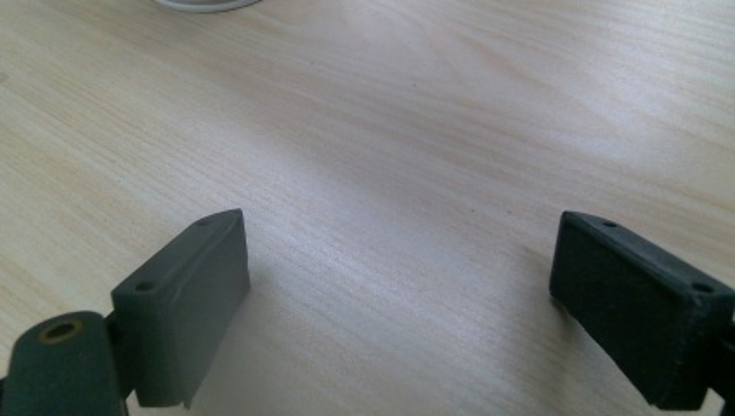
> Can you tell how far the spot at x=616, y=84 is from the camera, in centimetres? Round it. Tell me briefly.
Roughly 14 cm from the viewpoint.
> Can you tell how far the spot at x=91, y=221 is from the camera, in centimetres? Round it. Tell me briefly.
Roughly 11 cm from the viewpoint.
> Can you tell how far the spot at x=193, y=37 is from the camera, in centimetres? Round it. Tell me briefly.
Roughly 15 cm from the viewpoint.
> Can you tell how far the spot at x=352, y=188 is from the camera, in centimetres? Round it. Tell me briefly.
Roughly 12 cm from the viewpoint.
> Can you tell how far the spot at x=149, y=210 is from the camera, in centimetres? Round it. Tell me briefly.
Roughly 11 cm from the viewpoint.
